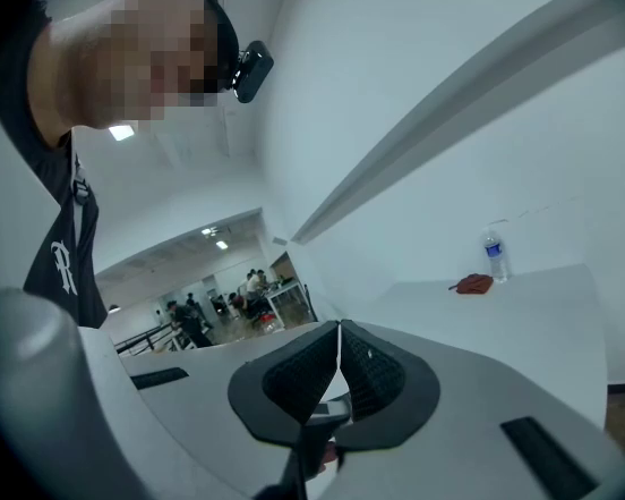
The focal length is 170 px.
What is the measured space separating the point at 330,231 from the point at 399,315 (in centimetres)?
95.2

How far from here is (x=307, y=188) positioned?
122.4 centimetres

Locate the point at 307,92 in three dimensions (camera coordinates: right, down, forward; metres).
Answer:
(-0.055, -0.912, 0.774)

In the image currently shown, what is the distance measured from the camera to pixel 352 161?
71.0 centimetres

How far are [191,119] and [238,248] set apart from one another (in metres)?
3.367

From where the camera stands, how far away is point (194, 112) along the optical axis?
4.623 ft

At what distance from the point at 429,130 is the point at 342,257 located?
3.736 feet

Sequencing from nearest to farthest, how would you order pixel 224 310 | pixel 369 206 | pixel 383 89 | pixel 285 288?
pixel 383 89, pixel 369 206, pixel 285 288, pixel 224 310

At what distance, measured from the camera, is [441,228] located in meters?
0.608

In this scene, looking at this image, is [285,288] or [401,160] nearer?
[401,160]

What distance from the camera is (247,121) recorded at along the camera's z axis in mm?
1768

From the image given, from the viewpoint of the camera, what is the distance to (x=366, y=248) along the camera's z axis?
44.47 inches

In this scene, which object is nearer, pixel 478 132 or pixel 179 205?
pixel 478 132

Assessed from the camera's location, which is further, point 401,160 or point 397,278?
point 397,278

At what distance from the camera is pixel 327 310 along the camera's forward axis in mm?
2336

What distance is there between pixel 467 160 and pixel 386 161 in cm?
36.5

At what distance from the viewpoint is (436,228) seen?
627 millimetres

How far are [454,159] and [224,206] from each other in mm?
2325

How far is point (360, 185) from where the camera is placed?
3.024 ft

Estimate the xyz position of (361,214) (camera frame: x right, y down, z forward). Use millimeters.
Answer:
(307, -219, 1025)

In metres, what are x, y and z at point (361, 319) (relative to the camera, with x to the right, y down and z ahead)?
(0.235, 0.342, 0.791)

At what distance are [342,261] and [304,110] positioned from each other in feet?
3.911

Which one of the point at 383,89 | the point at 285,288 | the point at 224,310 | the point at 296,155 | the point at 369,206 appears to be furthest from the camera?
the point at 224,310
